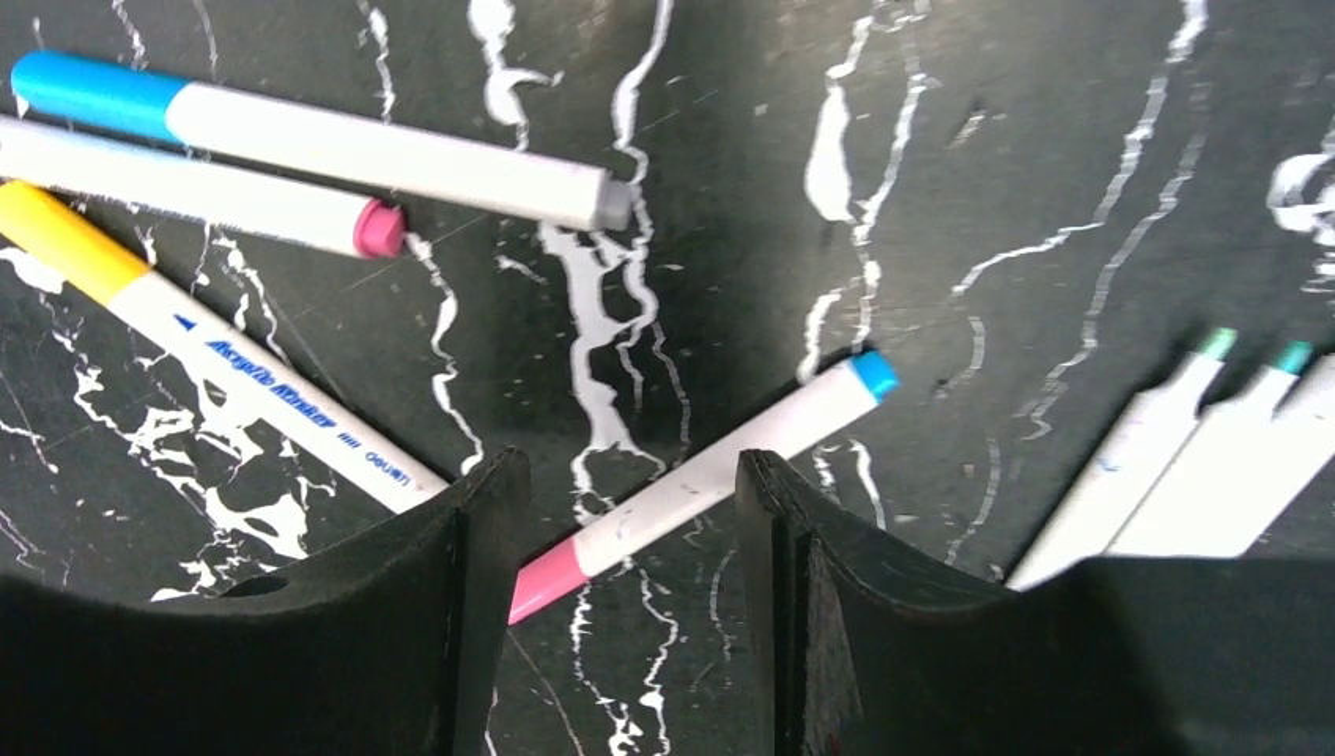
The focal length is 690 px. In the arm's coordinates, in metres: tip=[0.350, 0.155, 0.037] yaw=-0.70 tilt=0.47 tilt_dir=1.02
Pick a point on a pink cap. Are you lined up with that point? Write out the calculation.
Pink cap: pixel (377, 235)
Where the gripper would land: (640, 416)
Error right in the picture ≈ -0.054 m
Error up in the picture ≈ 0.046 m
Picture right, in the arm's axes = (cos(yaw), sin(yaw)) = (cos(-0.70), sin(-0.70)) = (0.765, -0.644)
Picture up, in the arm's axes = (-sin(yaw), cos(yaw)) = (0.644, 0.765)
Move = error right × picture right + error up × picture up = -0.054 × (0.765, -0.644) + 0.046 × (0.644, 0.765) = (-0.012, 0.070) m
Target = tip + move = (0.350, 0.155) + (-0.012, 0.070) = (0.338, 0.225) m
Distance to move = √((-0.012)² + 0.070²) = 0.071 m
Lined up (within 0.02 m)? 0.071 ≥ 0.02, so no
